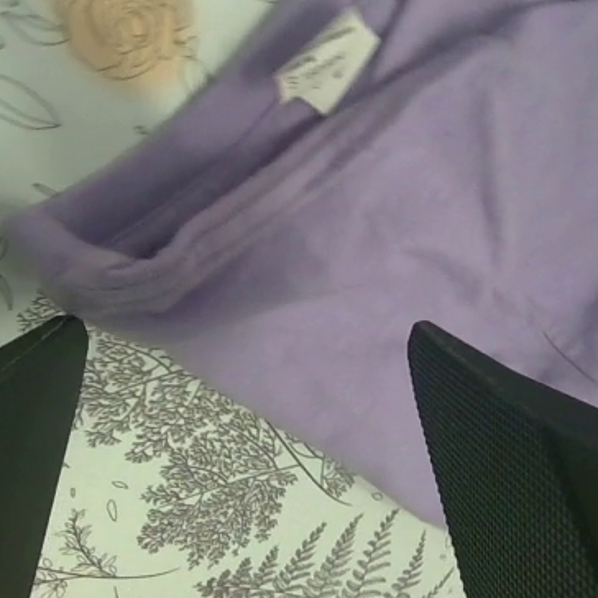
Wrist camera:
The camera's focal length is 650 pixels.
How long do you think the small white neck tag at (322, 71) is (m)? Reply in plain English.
The span of the small white neck tag at (322, 71) along its longest direction is 0.027 m.
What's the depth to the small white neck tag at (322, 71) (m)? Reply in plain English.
In this image, the depth of the small white neck tag at (322, 71) is roughly 0.170 m.
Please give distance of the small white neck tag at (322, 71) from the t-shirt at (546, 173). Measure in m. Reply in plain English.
The small white neck tag at (322, 71) and the t-shirt at (546, 173) sit about 0.091 m from each other.
